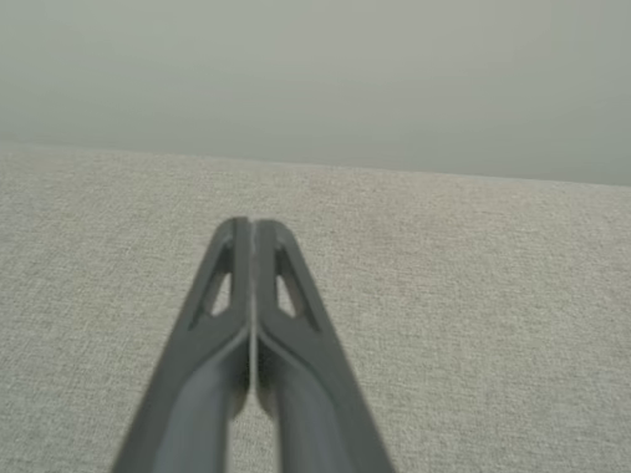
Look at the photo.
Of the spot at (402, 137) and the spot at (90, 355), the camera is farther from the spot at (402, 137).
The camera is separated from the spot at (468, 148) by 27.5in.
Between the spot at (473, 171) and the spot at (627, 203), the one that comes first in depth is the spot at (627, 203).
